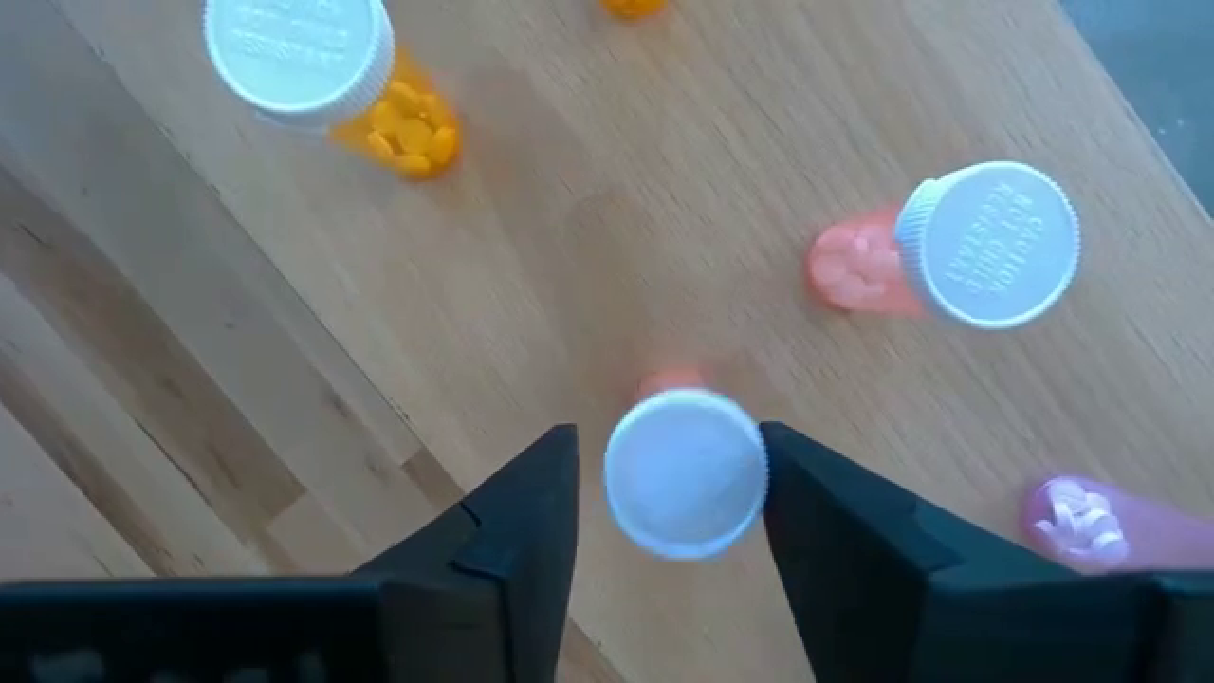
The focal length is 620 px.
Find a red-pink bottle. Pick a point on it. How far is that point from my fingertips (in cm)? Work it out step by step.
Where the fingertips would meet: at (679, 446), depth ≈ 10.9 cm
Red-pink bottle: at (683, 471), depth ≈ 9.6 cm
Forward = object depth - fingertip depth = 9.6 - 10.9 = -1.3 cm
Right of the fingertips ≈ 0.0 cm
Down from the fingertips ≈ 0.2 cm
Straight-line distance = √(forward² + right² + down²) = √((-1.3)² + 0.0² + 0.2²) = 1.3 cm
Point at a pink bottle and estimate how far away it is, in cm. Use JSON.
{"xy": [1091, 516], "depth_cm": 15.4}
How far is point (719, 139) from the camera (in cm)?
15.7
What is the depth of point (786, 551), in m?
0.092
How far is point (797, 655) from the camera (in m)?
0.166
